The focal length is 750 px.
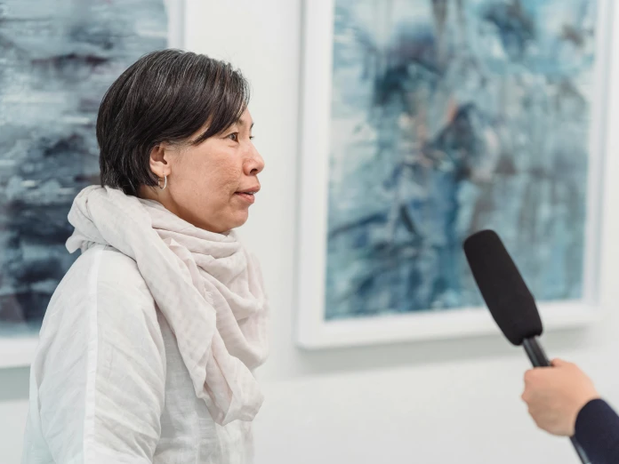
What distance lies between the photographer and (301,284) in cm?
177

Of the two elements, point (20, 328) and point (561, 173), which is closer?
point (20, 328)

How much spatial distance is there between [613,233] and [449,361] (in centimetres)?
64

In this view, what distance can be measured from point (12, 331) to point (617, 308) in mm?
1686

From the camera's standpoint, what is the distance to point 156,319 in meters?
1.09

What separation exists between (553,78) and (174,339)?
4.47 ft

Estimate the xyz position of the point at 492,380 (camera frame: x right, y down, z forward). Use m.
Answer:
(0.51, 0.41, 2.09)

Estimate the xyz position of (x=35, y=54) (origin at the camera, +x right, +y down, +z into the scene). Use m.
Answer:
(-0.54, -0.35, 1.49)

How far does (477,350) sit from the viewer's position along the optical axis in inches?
80.9

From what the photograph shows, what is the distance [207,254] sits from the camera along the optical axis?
1.21 metres

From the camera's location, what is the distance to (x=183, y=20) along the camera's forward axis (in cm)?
159

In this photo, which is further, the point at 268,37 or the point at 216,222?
the point at 268,37

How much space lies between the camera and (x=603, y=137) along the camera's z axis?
209cm

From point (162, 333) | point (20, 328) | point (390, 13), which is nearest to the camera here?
point (162, 333)

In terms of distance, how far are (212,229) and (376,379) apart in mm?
807

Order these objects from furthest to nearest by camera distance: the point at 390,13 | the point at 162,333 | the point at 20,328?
1. the point at 390,13
2. the point at 20,328
3. the point at 162,333

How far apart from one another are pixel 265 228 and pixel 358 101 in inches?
14.8

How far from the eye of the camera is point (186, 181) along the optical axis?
4.05 feet

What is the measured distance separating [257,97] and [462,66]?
0.55m

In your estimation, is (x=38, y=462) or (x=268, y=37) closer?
(x=38, y=462)

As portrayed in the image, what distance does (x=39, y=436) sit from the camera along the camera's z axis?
1.13 metres

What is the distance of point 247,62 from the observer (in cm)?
170

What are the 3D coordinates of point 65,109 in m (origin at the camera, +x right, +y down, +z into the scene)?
(-0.49, -0.25, 1.52)
